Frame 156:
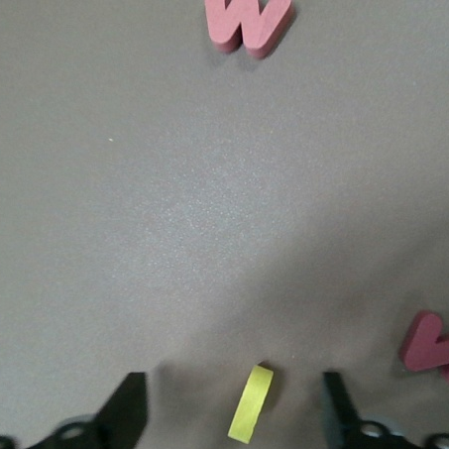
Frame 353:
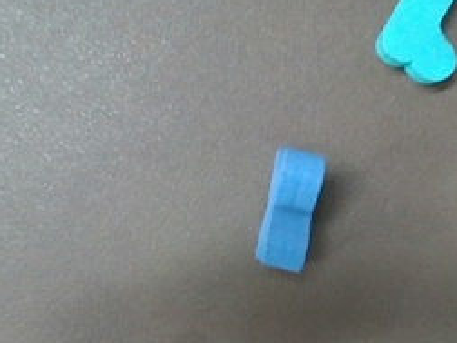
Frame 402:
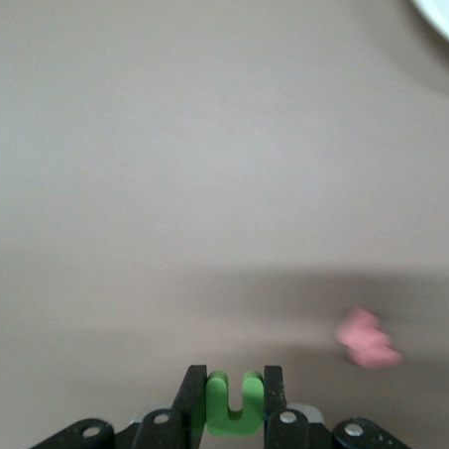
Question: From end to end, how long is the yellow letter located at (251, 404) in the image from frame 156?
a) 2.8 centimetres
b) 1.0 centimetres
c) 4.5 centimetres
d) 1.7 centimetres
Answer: a)

